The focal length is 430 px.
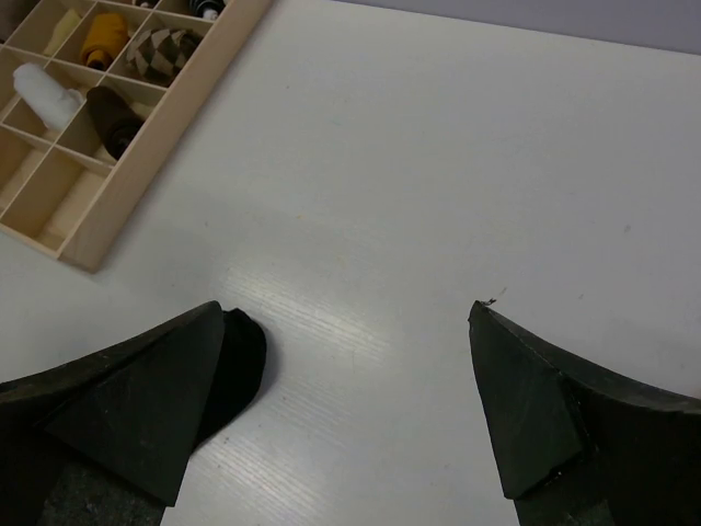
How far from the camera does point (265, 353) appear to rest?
0.402 meters

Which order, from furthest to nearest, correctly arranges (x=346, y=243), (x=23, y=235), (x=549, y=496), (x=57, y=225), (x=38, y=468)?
(x=57, y=225) > (x=23, y=235) > (x=346, y=243) > (x=549, y=496) > (x=38, y=468)

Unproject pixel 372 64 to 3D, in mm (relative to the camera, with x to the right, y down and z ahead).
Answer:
(16, -231, 504)

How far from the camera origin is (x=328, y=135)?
480 mm

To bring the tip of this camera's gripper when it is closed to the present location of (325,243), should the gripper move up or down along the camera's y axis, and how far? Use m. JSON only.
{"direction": "up", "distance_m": 0.035}

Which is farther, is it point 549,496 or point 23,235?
point 23,235

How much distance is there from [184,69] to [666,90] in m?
0.511

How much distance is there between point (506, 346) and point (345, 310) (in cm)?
29.4

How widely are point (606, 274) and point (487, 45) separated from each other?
28.5 cm

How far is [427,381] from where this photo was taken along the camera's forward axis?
362 millimetres

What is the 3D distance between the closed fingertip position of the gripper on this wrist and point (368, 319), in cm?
24.6

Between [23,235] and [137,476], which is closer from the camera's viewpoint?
[137,476]

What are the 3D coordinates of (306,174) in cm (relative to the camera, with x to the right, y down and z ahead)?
(-5.8, -9.3, 46.8)

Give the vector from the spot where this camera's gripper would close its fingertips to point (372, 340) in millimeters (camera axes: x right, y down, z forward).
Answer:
(17, 52, 235)

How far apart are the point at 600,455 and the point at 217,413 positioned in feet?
1.238

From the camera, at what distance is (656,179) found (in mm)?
381

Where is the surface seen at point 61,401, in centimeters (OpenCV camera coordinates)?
(-5.0, 2.4, 7.2)

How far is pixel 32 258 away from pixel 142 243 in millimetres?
154

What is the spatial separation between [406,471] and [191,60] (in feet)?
1.619

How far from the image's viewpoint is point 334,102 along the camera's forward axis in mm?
496

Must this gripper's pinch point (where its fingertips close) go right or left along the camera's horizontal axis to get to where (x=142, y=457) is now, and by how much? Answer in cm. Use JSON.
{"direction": "left", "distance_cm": 4.4}

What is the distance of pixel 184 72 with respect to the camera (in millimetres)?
498

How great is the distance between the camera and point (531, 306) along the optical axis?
1.198 feet

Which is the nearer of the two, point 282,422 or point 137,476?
point 137,476

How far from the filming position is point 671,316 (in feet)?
1.111

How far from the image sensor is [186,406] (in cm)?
12.0

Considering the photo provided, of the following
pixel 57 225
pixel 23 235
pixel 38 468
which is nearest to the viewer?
pixel 38 468
